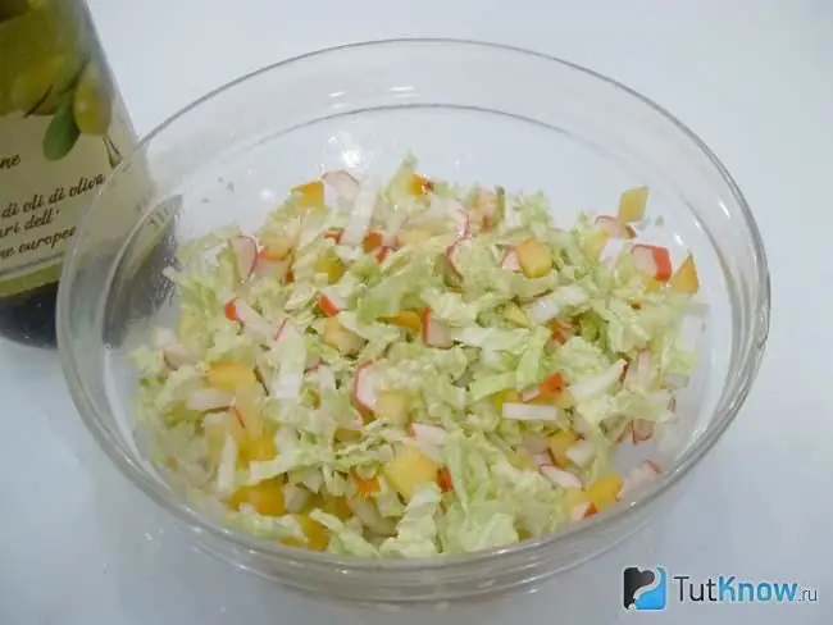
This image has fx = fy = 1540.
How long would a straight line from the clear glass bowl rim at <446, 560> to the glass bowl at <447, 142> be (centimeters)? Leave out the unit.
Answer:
21.6
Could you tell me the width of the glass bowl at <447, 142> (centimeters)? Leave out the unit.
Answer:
25.1
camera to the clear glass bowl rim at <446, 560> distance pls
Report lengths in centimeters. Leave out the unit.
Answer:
41.8
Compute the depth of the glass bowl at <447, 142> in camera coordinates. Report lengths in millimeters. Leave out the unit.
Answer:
588
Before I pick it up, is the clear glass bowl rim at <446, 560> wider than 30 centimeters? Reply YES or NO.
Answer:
NO
